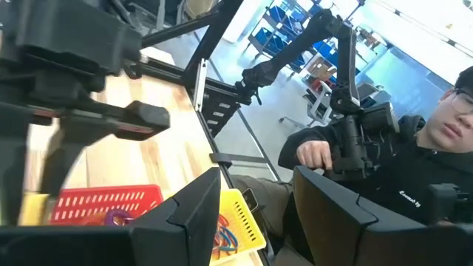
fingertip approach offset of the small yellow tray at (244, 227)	9.7 inches
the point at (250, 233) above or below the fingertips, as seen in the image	below
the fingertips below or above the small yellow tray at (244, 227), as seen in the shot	above
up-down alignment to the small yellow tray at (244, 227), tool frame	9.6 inches down
